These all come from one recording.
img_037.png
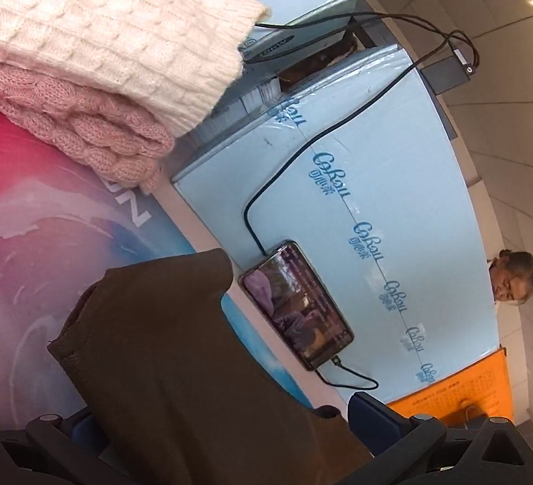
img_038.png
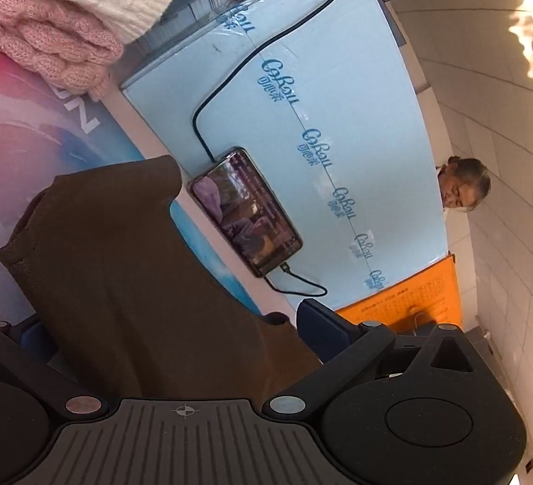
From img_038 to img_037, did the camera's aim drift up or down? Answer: Up.
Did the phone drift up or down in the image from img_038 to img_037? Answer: Down.
